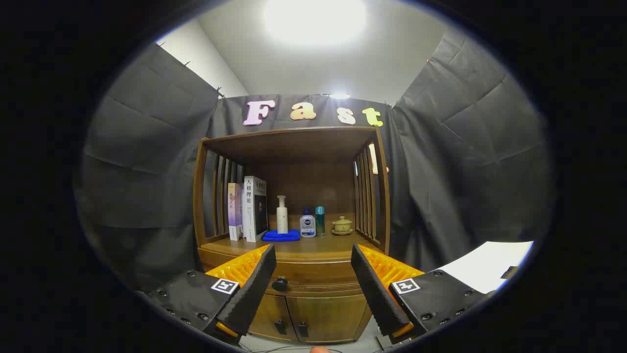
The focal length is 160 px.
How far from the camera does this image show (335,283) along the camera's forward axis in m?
0.359

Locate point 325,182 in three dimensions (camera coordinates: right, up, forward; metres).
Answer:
(0.038, 0.002, 0.818)

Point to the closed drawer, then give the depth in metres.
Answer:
(313, 280), 0.362 metres

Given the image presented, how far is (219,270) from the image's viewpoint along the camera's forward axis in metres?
0.074

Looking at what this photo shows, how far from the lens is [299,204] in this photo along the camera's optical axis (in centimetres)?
79.9

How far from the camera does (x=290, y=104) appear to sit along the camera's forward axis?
120.9cm

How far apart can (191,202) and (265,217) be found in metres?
0.638

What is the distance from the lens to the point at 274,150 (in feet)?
1.951

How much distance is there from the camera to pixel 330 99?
4.070ft

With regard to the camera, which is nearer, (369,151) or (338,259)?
(338,259)

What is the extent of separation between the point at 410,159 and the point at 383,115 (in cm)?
54.6

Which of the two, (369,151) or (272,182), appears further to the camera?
(272,182)

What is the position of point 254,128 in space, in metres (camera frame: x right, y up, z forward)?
(-0.509, 0.498, 1.151)

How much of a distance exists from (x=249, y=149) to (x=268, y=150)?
76 millimetres

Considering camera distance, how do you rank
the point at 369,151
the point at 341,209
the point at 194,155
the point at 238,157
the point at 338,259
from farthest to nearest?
the point at 194,155 → the point at 341,209 → the point at 238,157 → the point at 369,151 → the point at 338,259

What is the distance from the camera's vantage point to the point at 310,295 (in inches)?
13.60

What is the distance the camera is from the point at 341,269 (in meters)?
0.368

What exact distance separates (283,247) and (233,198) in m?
0.276
